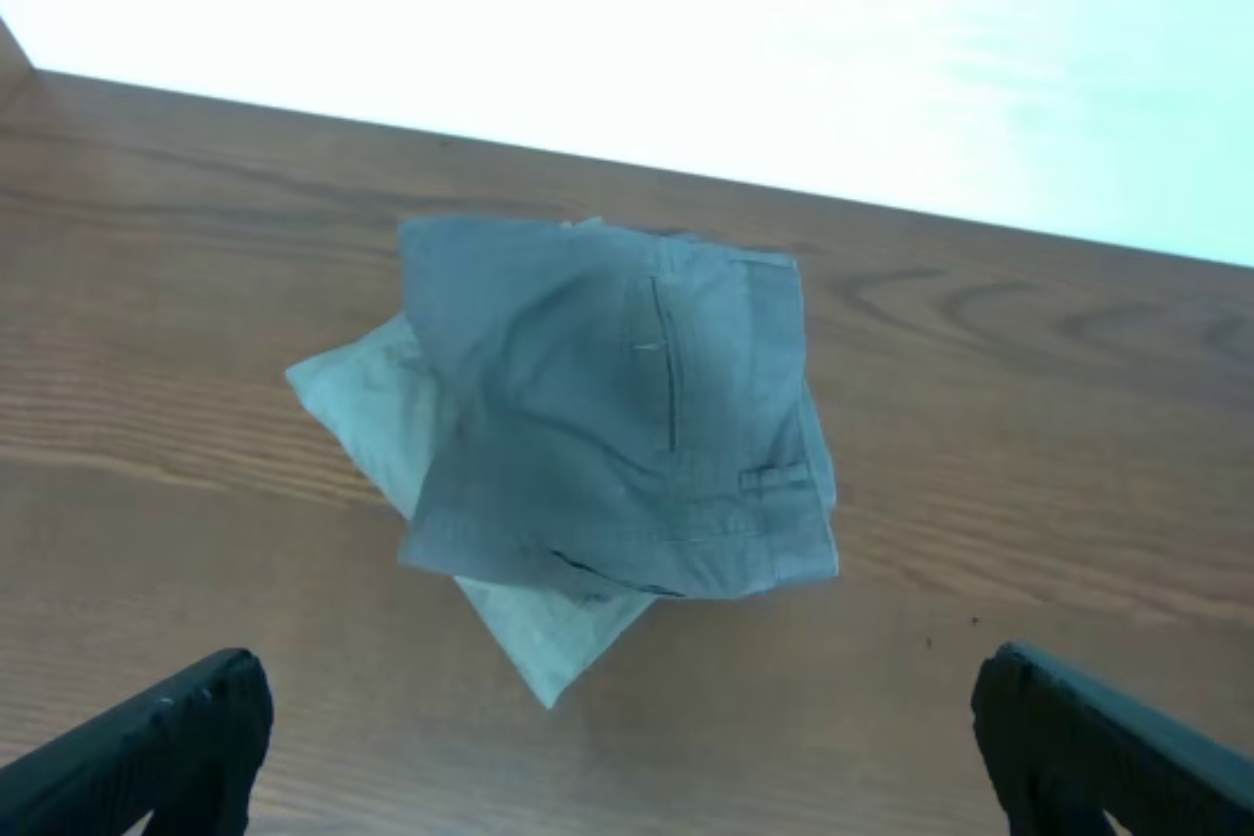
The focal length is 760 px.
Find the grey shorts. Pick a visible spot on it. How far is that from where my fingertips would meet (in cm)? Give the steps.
Where the fingertips would meet: pixel (618, 686), depth ≈ 9.5 cm
Grey shorts: pixel (632, 465), depth ≈ 43.9 cm
Forward = object depth - fingertip depth = 43.9 - 9.5 = 34.4 cm
Right of the fingertips ≈ 0.5 cm
Down from the fingertips ≈ -0.7 cm
Distance = √(forward² + right² + down²) = √(34.4² + 0.5² + (-0.7)²) = 34.4 cm
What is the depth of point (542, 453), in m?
0.41
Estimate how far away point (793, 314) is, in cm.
50.7
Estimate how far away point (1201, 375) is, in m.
0.63
